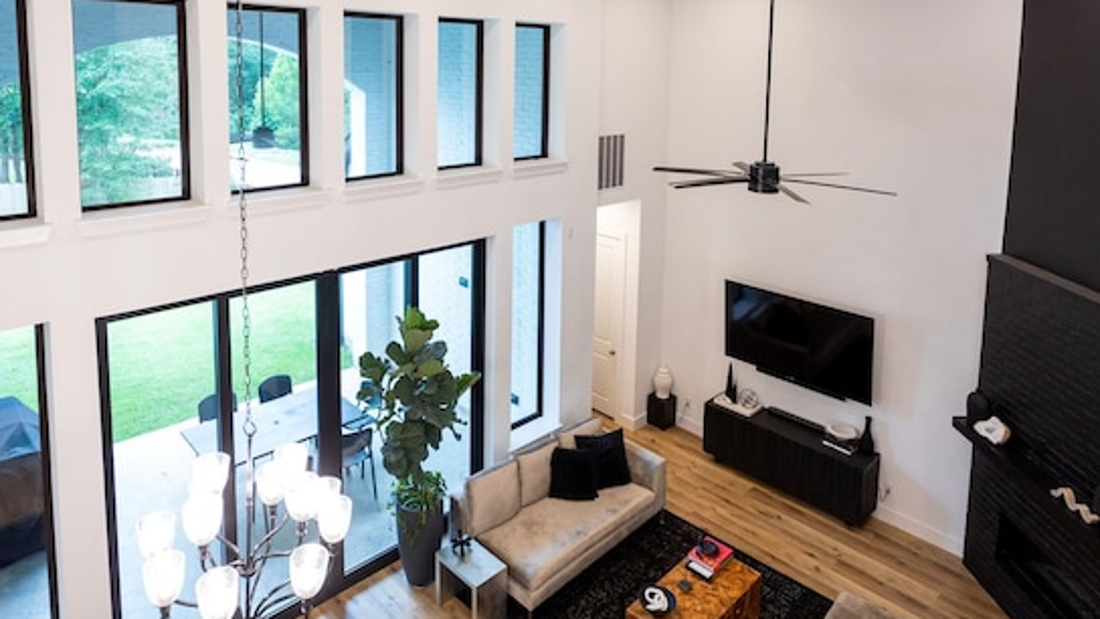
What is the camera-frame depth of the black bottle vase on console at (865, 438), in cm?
816.4
